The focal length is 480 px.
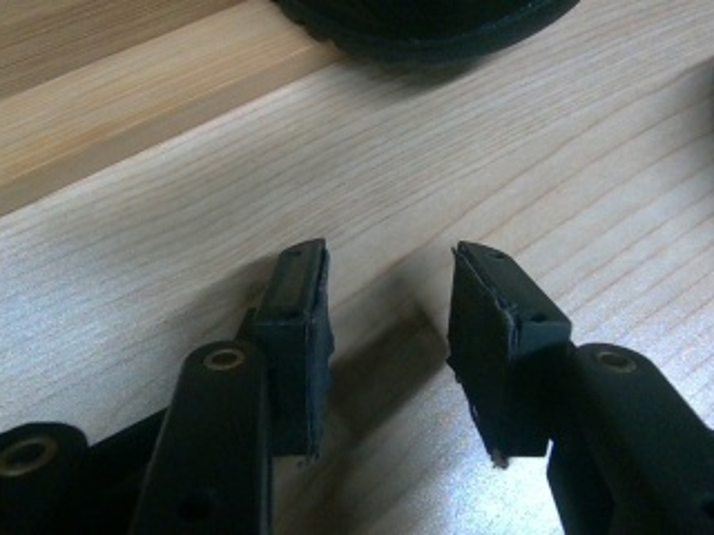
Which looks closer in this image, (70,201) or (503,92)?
(70,201)

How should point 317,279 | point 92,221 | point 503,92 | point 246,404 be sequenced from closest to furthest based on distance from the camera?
point 246,404 → point 317,279 → point 92,221 → point 503,92

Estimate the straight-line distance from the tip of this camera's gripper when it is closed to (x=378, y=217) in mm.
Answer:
21

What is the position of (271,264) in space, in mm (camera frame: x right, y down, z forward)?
(-20, -1, 113)

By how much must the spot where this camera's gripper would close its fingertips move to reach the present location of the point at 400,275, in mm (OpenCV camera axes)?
(3, -5, 4)

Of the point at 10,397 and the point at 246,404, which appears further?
the point at 10,397

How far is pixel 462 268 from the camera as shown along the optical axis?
0.291 feet

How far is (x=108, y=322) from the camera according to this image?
104mm

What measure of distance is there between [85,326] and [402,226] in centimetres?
7.6

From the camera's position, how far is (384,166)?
0.409 ft

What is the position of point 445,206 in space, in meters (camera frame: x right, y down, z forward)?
(0.022, -0.016, 0.123)

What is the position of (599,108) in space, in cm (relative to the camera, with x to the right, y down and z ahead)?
(6.9, -4.5, 13.9)

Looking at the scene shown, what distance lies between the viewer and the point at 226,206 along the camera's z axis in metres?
0.12

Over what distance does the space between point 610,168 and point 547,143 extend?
0.060 ft

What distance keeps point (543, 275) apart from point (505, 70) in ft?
0.20

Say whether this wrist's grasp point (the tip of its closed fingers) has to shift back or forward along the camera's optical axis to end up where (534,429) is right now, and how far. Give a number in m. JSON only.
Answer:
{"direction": "back", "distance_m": 0.037}

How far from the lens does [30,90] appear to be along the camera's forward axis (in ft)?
0.35

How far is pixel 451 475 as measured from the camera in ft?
0.34

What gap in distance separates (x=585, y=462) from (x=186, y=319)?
8.1cm

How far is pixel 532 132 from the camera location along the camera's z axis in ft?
0.44

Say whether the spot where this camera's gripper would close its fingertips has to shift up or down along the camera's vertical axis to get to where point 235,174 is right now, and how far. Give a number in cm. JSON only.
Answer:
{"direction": "up", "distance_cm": 2.9}

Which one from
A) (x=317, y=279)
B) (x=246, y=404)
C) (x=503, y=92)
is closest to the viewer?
(x=246, y=404)

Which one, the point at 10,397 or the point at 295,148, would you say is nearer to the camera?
the point at 10,397

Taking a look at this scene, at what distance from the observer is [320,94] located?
0.421 ft

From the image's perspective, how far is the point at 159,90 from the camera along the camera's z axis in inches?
4.37

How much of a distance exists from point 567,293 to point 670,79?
7.9 cm

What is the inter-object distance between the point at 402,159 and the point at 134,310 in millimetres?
75
